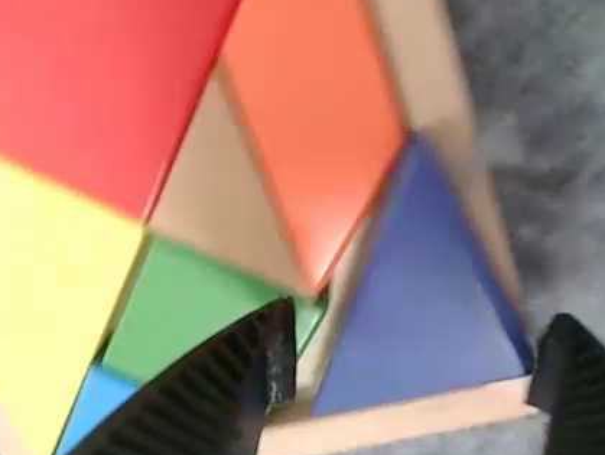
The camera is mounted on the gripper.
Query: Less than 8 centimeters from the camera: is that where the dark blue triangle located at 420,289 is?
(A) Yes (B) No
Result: B
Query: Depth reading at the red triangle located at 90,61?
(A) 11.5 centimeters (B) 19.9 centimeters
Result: A
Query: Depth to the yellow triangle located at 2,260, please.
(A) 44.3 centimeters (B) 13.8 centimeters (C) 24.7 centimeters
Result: B
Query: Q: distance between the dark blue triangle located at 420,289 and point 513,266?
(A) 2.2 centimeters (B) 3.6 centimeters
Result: A
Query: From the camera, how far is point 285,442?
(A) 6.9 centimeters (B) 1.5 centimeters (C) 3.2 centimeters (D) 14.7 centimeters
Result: D
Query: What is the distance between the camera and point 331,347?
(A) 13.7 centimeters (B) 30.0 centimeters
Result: A
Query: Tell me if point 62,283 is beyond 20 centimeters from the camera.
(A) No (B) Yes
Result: A
